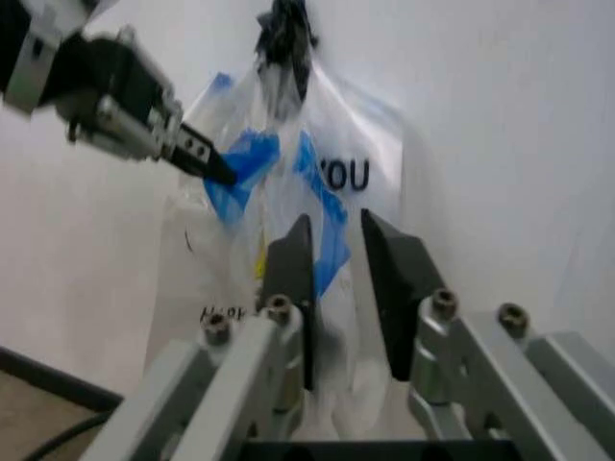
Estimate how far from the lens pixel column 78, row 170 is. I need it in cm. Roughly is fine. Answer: 60 cm.
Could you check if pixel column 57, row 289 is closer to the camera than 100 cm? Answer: Yes.
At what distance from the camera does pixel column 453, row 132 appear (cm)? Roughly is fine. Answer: 40 cm.
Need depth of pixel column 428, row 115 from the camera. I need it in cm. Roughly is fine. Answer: 41 cm.
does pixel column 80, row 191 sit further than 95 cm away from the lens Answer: No.
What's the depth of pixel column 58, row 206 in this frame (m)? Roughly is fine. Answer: 0.63 m.
